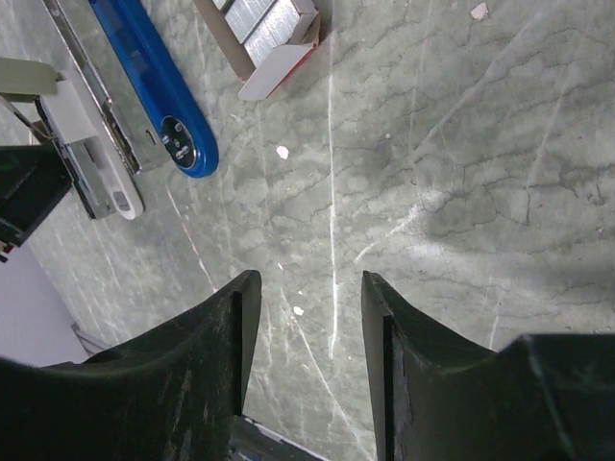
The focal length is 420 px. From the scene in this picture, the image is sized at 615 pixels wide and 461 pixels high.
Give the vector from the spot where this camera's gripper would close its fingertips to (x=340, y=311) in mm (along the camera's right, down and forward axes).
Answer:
(16, 23, 62)

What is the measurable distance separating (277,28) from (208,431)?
0.427ft

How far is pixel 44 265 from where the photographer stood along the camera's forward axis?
0.65 metres

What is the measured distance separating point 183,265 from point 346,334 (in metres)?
0.15

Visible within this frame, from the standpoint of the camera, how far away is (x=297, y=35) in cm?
14.4

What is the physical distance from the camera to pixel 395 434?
7.7cm

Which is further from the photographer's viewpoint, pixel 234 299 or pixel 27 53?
pixel 27 53

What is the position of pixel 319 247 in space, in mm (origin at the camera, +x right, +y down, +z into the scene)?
(6, 8, 199)

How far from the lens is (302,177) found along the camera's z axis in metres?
0.18

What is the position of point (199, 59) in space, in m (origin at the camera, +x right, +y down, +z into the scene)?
(-0.050, -0.079, 0.194)

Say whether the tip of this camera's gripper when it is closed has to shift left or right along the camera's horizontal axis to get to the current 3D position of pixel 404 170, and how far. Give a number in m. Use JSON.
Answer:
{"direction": "right", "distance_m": 0.034}

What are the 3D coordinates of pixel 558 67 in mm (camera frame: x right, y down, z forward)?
(65, -42, 103)

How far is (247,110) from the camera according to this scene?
0.617 ft

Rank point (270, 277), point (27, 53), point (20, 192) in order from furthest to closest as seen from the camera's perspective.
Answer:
1. point (27, 53)
2. point (20, 192)
3. point (270, 277)

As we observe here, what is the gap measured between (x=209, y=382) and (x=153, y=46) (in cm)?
17.7

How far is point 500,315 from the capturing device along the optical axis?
0.490 feet

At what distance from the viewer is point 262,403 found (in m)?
0.34

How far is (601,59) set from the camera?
9.7 centimetres

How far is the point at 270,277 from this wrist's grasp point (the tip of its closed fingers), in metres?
0.09

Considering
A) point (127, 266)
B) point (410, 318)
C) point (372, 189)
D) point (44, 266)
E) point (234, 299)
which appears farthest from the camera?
point (44, 266)

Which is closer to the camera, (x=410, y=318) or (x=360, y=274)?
(x=410, y=318)

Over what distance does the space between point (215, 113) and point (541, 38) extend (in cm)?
14.6

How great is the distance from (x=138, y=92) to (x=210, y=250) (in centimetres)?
10.6

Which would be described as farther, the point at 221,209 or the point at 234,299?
the point at 221,209

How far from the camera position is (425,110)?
0.435 ft

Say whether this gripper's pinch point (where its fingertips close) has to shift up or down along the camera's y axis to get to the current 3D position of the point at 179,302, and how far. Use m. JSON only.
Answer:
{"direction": "down", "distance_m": 0.041}

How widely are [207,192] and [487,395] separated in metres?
0.22
